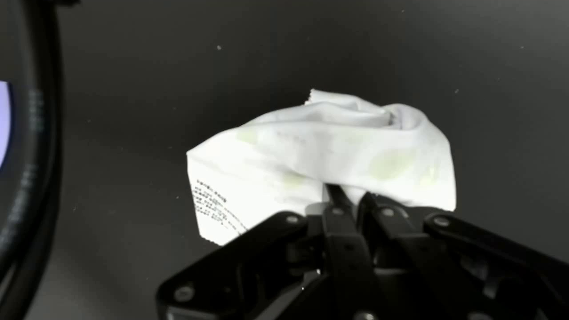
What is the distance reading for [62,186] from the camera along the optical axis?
0.26 metres

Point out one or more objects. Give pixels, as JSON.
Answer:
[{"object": "black cable", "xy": [39, 133]}]

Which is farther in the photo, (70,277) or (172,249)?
(70,277)

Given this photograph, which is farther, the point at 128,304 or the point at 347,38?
the point at 128,304

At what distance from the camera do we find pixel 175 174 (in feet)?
0.80

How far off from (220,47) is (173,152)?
0.273 feet

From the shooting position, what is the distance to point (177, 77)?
216mm

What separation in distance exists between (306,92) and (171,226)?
15.3 cm

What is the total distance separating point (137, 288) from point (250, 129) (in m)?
0.22

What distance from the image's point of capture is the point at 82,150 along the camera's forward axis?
24.6 centimetres

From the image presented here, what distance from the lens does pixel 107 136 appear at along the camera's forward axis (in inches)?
9.42

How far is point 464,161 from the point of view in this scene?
8.39 inches

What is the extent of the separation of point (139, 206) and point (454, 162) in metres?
0.23

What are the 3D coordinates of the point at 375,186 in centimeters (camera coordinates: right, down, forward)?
(4.3, 1.2, 15.7)

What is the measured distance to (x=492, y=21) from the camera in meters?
0.18

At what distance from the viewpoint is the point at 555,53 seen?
18.3 centimetres

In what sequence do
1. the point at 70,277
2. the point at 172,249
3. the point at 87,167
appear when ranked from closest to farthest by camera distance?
the point at 87,167 < the point at 172,249 < the point at 70,277

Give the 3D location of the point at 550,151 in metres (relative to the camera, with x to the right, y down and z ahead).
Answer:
(0.165, -0.006, 0.204)
